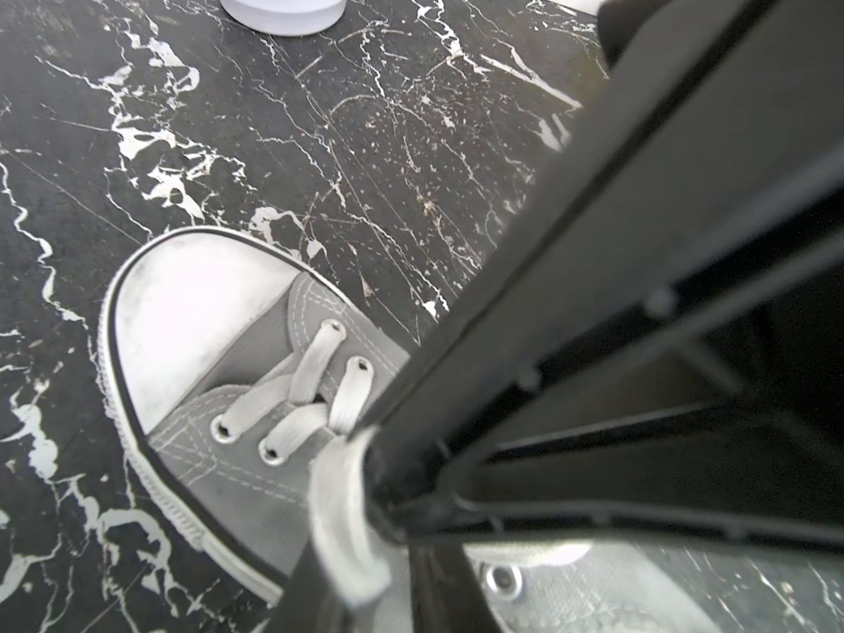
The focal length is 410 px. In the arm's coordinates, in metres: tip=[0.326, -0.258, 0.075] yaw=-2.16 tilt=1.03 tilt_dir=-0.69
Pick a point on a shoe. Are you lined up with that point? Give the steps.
Shoe: pixel (247, 363)
Where the gripper would land if lowered vertically: (358, 515)
Gap right in the image ≈ -0.041 m
Gap up in the image ≈ 0.038 m
Image right, in the arm's axes = (cos(yaw), sin(yaw)) = (cos(-2.16), sin(-2.16)) = (-0.556, -0.831)
Image up, in the arm's axes = (-sin(yaw), cos(yaw)) = (0.831, -0.556)
Move = gap right × image right + gap up × image up = -0.041 × (-0.556, -0.831) + 0.038 × (0.831, -0.556) = (0.054, 0.013) m
Target = tip + move = (0.326, -0.258) + (0.054, 0.013) = (0.380, -0.245) m
Length of the move = √(0.054² + 0.013²) = 0.056 m
Lined up (within 0.02 m)? 0.056 ≥ 0.02, so no
